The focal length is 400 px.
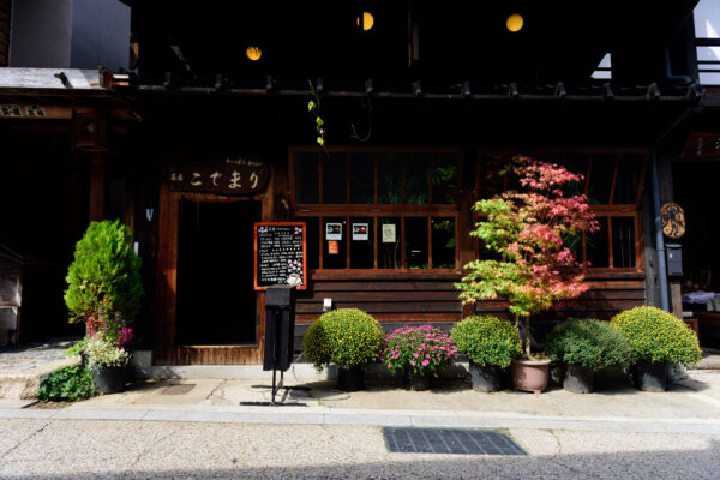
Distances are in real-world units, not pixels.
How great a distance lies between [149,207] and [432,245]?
17.2 ft

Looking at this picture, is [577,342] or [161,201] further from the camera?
[161,201]

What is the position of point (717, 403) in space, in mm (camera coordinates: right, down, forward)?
(5301, 2432, 5875)

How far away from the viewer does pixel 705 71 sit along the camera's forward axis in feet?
26.5

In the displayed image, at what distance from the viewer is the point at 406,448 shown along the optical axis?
4340 millimetres

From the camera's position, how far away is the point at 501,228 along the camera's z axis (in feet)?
21.5

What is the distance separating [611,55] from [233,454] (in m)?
9.79

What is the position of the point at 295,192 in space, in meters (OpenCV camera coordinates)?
(-1.21, -0.89, 7.43)

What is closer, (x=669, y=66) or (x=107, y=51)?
(x=669, y=66)

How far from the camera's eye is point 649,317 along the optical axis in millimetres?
6414

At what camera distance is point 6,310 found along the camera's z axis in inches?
311

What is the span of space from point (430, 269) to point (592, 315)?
313 cm

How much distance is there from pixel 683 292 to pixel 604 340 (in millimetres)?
6084

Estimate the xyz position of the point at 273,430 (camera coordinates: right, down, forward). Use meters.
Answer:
(-1.05, 2.30, 4.78)

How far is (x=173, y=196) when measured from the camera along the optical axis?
7.29 meters

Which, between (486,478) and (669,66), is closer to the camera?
(486,478)

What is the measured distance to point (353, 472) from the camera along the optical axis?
377 cm

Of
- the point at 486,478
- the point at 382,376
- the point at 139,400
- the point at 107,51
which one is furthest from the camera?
the point at 107,51

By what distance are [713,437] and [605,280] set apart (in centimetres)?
319

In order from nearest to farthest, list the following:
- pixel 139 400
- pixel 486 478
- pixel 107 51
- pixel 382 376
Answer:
pixel 486 478
pixel 139 400
pixel 382 376
pixel 107 51

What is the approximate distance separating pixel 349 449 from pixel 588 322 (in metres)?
4.56

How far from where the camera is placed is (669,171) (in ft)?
24.7

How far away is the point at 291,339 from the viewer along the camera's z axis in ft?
19.7
